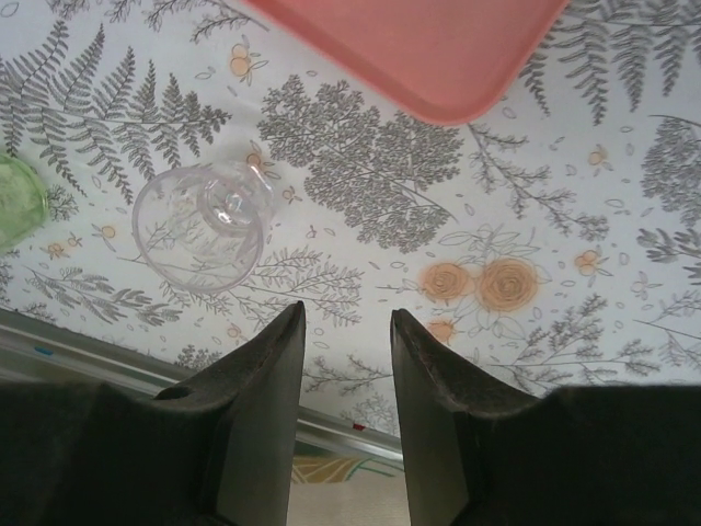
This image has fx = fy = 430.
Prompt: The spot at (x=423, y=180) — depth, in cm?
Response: 26.1 centimeters

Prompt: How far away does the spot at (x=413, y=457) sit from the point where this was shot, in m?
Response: 0.091 meters

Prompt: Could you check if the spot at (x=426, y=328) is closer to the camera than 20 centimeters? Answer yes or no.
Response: no

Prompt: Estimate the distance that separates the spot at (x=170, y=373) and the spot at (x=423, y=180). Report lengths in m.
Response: 0.236 meters

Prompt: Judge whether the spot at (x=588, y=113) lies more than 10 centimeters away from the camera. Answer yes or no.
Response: yes

